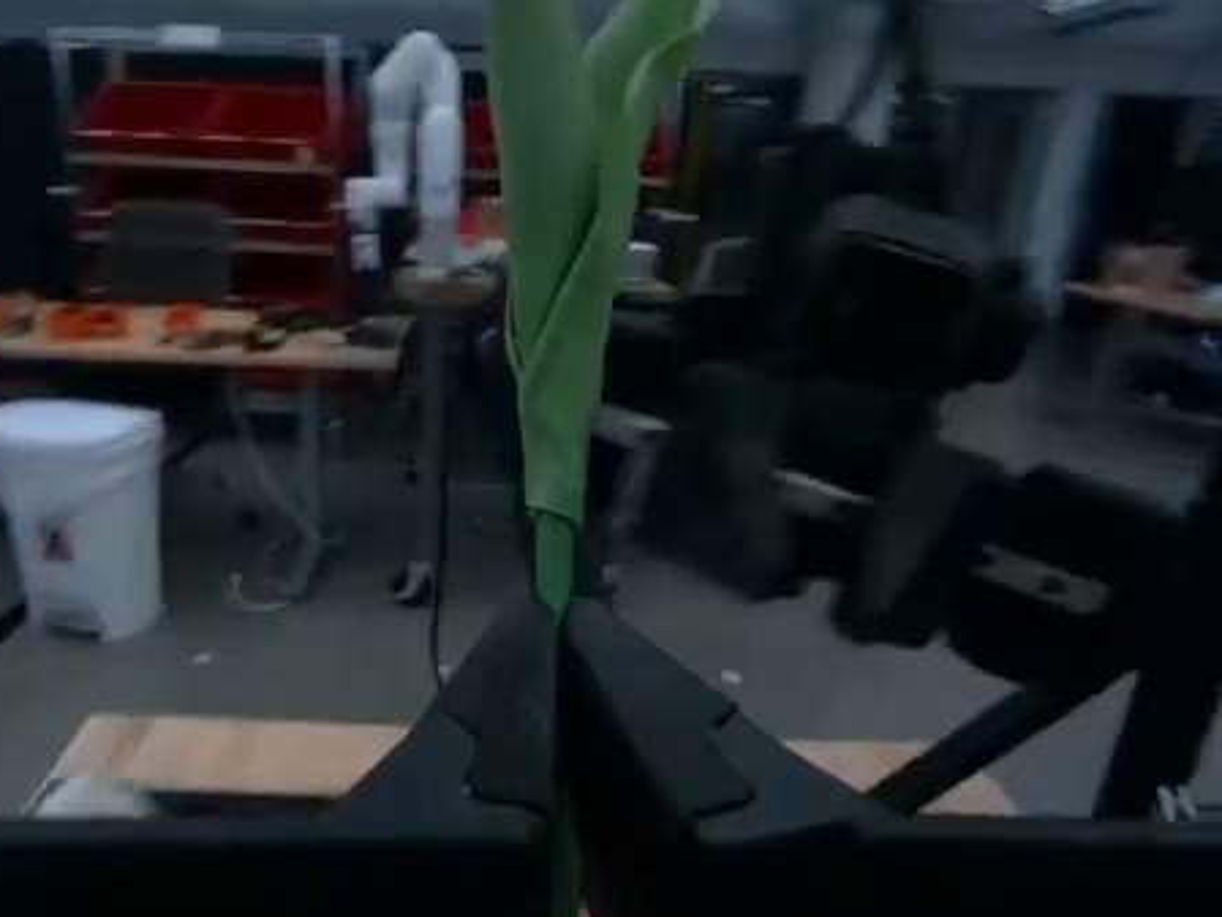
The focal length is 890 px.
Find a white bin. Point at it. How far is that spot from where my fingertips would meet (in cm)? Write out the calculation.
Where the fingertips would meet: pixel (569, 647), depth ≈ 11.0 cm
White bin: pixel (74, 453), depth ≈ 222.8 cm
Ahead = object depth − fingertip depth = 222.8 − 11.0 = 211.8 cm
Right of the fingertips ≈ -105.6 cm
Down from the fingertips ≈ -12.0 cm
Straight-line distance = √(ahead² + right² + down²) = √(211.8² + (-105.6)² + (-12.0)²) = 237.0 cm
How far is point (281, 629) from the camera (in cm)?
255.2
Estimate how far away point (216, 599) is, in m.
2.702
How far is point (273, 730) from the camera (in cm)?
74.4
